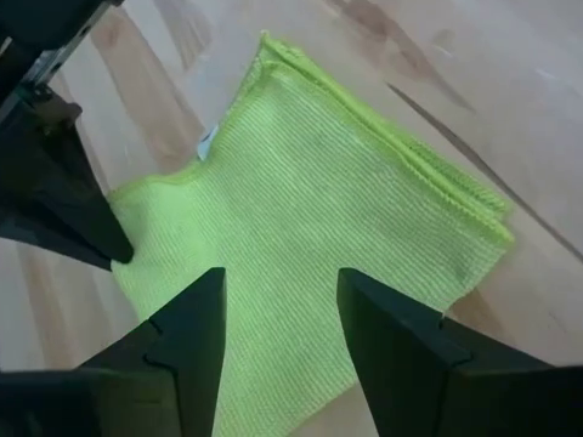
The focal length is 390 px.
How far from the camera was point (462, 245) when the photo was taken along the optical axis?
0.15 metres

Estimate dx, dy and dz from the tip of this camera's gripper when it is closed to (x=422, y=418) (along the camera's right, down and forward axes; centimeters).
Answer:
(2.2, 1.6, -4.0)

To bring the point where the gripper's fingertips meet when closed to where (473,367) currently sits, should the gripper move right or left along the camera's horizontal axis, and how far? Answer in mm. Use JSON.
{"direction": "right", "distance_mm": 27}

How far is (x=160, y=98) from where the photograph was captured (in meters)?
0.27

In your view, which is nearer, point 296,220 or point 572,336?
point 572,336

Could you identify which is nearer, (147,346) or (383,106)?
(147,346)

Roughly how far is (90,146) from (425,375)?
1.005 ft

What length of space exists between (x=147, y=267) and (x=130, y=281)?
11mm

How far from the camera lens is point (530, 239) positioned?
154 millimetres

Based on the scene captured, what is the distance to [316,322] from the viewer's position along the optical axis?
17.5cm

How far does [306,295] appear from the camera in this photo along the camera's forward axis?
0.591 ft

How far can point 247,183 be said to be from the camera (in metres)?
0.21

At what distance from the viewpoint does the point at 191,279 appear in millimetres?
190

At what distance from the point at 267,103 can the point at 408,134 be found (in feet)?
0.24

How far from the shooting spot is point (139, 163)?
26.8cm

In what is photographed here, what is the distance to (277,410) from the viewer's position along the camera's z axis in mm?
173

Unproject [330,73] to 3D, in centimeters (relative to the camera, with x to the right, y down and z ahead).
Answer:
(2.0, -7.5, 20.6)

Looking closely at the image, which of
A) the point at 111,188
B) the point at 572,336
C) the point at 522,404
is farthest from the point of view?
the point at 111,188

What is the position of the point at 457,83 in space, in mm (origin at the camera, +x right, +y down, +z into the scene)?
(70, -58, 175)

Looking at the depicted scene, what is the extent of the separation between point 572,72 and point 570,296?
0.272ft

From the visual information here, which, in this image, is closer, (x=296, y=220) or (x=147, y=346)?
(x=147, y=346)

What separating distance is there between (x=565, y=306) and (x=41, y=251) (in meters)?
0.34

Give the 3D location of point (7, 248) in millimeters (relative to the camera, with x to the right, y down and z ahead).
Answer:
(-260, 27, 338)

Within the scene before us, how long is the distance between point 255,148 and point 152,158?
0.309ft

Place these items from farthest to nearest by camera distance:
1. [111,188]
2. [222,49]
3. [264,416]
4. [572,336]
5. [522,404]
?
1. [111,188]
2. [222,49]
3. [264,416]
4. [572,336]
5. [522,404]

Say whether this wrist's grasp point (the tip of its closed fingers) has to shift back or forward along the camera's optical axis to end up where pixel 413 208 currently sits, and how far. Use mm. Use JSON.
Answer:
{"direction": "forward", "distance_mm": 55}

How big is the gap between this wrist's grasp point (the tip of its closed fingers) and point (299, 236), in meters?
0.08
